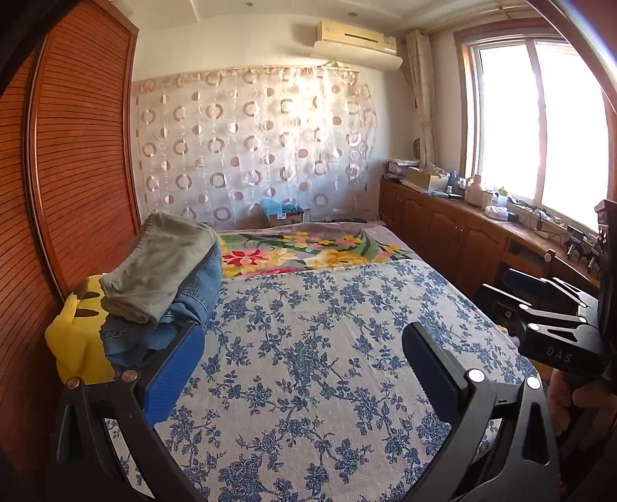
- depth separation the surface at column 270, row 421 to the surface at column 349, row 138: 1.80 metres
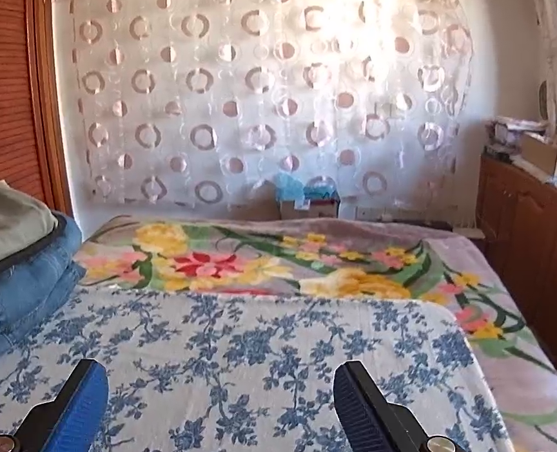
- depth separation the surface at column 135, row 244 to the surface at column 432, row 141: 0.74 metres
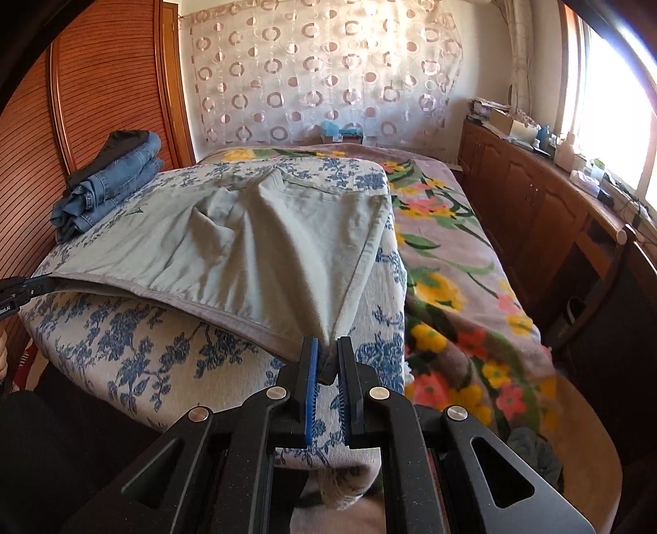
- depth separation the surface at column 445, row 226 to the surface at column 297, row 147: 0.54 metres
